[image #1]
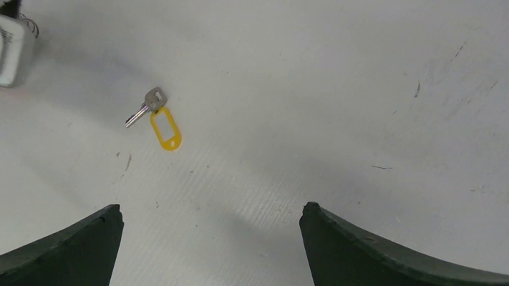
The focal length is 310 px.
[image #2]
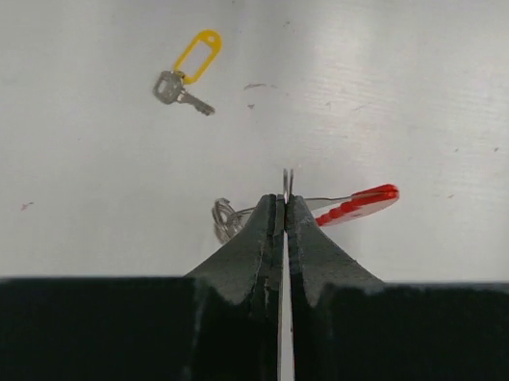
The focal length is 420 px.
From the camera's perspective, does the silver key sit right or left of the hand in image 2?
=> left
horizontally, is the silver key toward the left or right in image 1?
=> left
